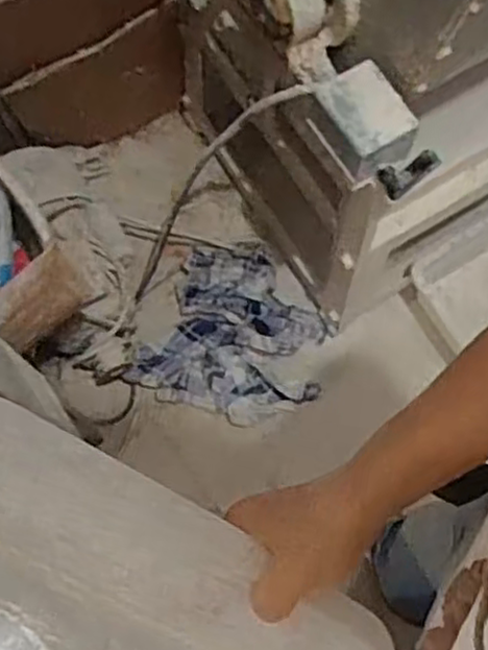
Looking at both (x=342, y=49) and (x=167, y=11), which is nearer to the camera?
(x=342, y=49)

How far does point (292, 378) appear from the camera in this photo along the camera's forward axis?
1.279m

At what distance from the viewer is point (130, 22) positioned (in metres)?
1.069

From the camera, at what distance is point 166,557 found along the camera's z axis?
0.431m

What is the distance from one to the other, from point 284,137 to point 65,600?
73.4cm

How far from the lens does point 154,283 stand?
1337mm

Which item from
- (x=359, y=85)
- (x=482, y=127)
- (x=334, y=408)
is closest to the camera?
(x=359, y=85)

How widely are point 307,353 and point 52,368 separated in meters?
0.441

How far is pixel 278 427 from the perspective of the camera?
128.5cm

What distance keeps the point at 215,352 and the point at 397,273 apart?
344mm

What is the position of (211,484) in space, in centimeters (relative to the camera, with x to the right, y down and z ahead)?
(-5.7, 27.8, 128.3)

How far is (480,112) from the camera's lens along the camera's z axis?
1002 mm

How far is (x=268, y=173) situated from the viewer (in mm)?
1250

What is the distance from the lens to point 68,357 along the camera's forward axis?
1262 mm

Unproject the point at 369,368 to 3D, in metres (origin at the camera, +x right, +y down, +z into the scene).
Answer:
(0.218, 0.077, 1.293)

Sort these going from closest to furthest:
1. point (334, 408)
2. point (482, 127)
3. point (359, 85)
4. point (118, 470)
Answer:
point (118, 470), point (359, 85), point (482, 127), point (334, 408)

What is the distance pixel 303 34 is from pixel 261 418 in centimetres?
64.6

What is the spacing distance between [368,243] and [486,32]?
34.8cm

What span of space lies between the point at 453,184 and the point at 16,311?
24.23 inches

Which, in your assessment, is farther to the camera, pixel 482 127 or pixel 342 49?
pixel 482 127

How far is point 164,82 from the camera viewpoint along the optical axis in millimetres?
1249

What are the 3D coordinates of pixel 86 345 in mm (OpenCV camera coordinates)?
(-259, 35, 1216)
